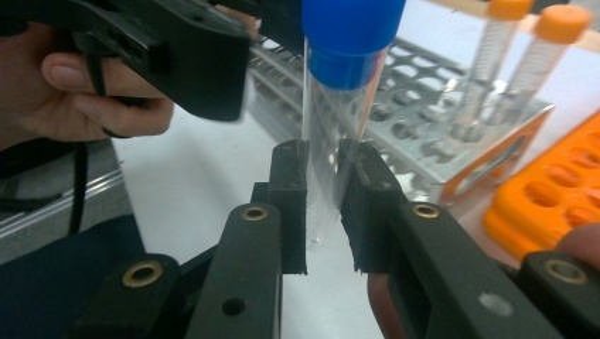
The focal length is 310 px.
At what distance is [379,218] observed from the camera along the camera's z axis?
7.8 centimetres

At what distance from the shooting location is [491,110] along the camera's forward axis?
189 millimetres

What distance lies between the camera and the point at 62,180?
4.011 ft

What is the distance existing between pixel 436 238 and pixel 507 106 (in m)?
0.169

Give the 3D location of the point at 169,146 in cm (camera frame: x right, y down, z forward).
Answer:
(-13.3, -2.4, 31.4)

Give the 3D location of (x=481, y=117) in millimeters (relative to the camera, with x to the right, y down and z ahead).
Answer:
(111, -31, 186)

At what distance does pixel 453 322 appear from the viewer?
0.156 feet

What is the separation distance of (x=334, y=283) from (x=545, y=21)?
18.6 centimetres

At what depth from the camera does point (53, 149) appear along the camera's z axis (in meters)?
1.214

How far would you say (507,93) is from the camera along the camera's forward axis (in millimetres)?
187

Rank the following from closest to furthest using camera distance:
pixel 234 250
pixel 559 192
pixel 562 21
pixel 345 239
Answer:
pixel 234 250 → pixel 562 21 → pixel 559 192 → pixel 345 239

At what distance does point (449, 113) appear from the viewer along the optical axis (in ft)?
0.627

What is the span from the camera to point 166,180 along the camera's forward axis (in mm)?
282

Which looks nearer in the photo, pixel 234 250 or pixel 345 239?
pixel 234 250

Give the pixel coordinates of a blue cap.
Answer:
(348, 36)

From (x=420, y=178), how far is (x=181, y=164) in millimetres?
219

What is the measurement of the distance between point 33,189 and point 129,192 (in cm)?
128.7

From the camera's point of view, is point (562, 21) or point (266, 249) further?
point (562, 21)
